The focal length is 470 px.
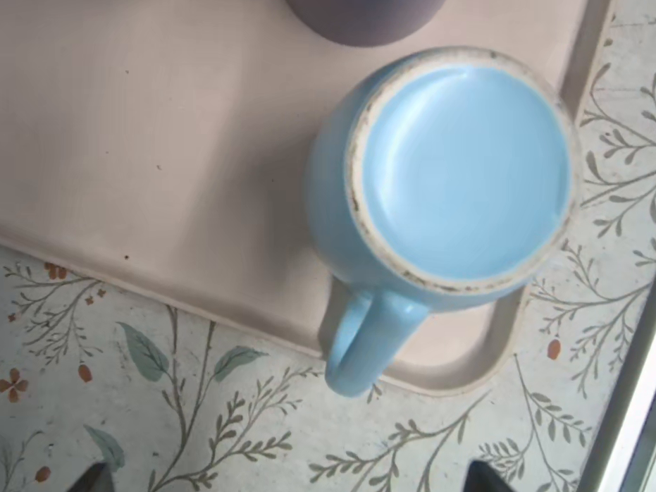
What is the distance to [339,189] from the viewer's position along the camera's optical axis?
0.12 metres

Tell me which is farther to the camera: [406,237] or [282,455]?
[282,455]

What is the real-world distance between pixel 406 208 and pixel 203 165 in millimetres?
129

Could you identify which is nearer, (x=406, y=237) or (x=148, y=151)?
(x=406, y=237)

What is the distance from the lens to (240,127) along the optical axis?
219 mm

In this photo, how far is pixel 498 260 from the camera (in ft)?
0.40

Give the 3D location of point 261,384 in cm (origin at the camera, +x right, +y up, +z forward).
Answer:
(-3.3, -6.1, 22.6)

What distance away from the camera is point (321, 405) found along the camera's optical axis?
0.23 m

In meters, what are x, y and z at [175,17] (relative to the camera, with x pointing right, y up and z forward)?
(-0.074, 0.103, 0.216)

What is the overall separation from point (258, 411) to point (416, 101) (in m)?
0.16

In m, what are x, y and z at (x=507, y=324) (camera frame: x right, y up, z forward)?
(0.079, -0.032, 0.223)

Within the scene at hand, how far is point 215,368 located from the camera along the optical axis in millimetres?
225

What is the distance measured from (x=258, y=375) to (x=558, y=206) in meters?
0.15

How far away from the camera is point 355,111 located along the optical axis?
121mm

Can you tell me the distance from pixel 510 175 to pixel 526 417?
15.1cm

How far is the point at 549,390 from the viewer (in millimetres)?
233

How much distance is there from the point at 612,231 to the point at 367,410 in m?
0.14

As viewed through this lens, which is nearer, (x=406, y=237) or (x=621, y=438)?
(x=406, y=237)

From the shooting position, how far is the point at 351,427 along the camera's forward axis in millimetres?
229

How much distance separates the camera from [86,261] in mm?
217

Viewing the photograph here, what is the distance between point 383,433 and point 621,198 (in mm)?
150
